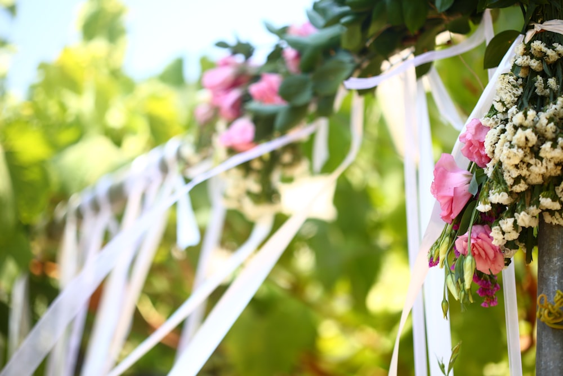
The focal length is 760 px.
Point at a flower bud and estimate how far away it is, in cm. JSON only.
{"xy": [468, 270], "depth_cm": 63.1}
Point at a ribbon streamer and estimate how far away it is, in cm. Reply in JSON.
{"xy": [420, 61], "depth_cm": 82.5}
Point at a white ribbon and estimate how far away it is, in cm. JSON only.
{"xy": [205, 256], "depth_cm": 128.0}
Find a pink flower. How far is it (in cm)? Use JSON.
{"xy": [450, 187], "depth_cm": 66.6}
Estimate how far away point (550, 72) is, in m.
0.667
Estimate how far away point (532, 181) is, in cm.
63.2
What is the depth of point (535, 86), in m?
0.661
